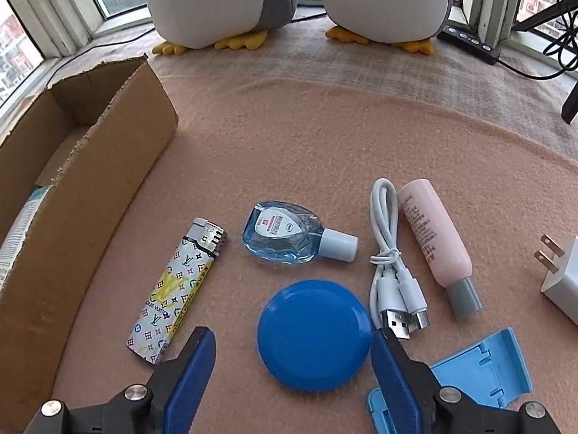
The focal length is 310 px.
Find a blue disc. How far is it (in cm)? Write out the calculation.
Location: (314, 328)
Opposite edges: (263, 361), (365, 310)
Size in pixels = √((365 − 263)² + (361 − 310)²) = 114 px
True size ≈ 4.8 cm
Depth = focal length × true size / size in pixels = 310 × 4.8 / 114 = 13.1 cm
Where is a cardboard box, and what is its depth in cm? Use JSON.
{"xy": [92, 134], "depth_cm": 13.4}
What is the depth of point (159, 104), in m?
0.181
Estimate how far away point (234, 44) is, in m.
0.260
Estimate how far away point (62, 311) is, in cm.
14.5
